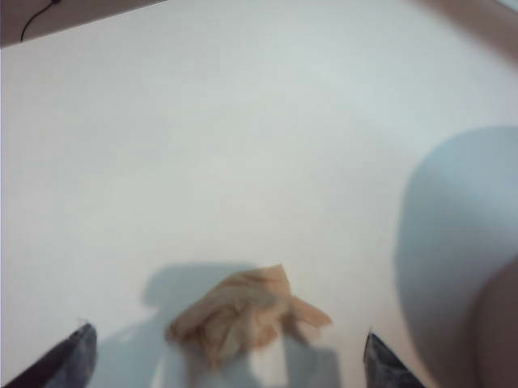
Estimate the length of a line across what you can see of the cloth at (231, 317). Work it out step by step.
Real size ≈ 9.4 cm
Opposite edges: (167, 336), (299, 299)
Size in the image = √((299 − 167)² + (336 − 299)²) = 137 px
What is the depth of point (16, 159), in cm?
33.7
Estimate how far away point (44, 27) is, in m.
0.453
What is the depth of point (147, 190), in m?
0.323
